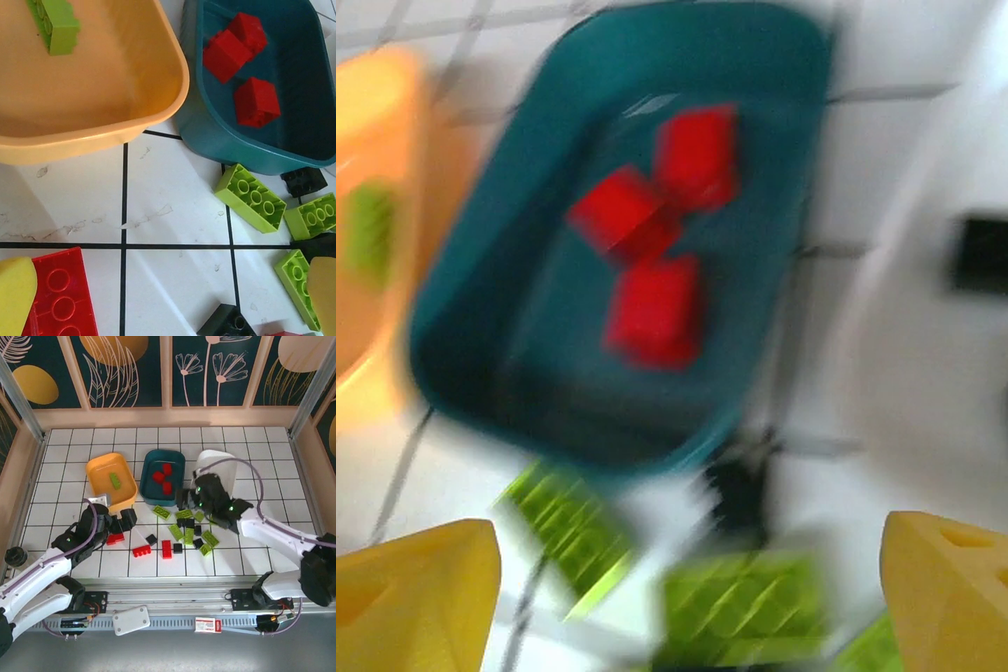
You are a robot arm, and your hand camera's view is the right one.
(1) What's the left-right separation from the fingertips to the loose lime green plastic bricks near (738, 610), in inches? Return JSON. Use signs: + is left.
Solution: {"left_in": -0.9}
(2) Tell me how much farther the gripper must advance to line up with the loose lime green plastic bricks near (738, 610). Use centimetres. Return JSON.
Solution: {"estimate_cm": 7.4}
